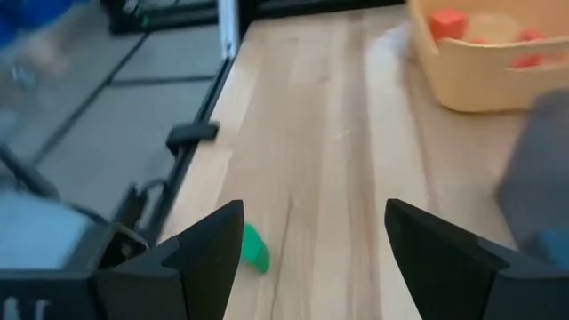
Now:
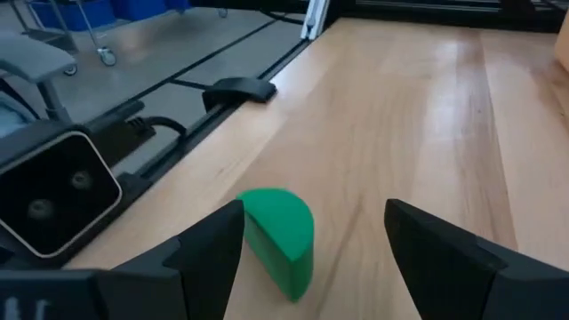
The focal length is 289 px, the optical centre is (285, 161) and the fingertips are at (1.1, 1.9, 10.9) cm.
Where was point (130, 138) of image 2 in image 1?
[137, 208]
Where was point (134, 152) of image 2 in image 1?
[142, 214]
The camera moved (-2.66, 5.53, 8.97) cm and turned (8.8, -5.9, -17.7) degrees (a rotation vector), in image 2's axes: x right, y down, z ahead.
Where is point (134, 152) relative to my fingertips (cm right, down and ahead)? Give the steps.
Same point in image 1: (142, 214)
Lens distortion: small
Without the rotation = (142, 214) rotated by (-8.8, 5.9, 17.7) degrees = (158, 216)
Disparity in y = 216 − 152 = 64 px
Pixels from centre = 216 − 161 = 55 px
Depth = (focal length × move down − pixels from centre × move ahead) / disparity = (289 × 5.53 − 55 × 8.97) / 64 = (1598.17 − 493.35) / 64 = 1104.82 / 64 = 17.3 cm
Right of the camera = (x − centre x) × depth / focal length = (134 − 285) × 17.3 / 289 = -9.0 cm
Down from the camera = (y − centre y) × depth / focal length = (152 − 161) × 17.3 / 289 = -0.5 cm
Offset = (right, down, depth) − fingertips = (-9.0, -0.5, 17.3) − (1.1, 1.9, 10.9) = (-10.1, -2.4, 6.4) cm
Between the fingers? no
